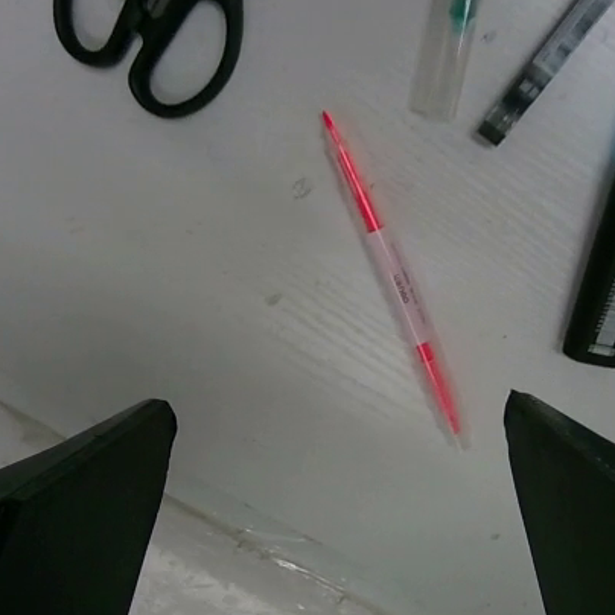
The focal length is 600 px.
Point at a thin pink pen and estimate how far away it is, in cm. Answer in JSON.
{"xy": [381, 244], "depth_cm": 23.1}
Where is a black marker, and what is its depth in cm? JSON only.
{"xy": [585, 22], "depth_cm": 19.3}
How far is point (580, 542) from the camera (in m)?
0.10
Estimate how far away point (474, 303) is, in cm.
23.7
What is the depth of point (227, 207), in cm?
23.1
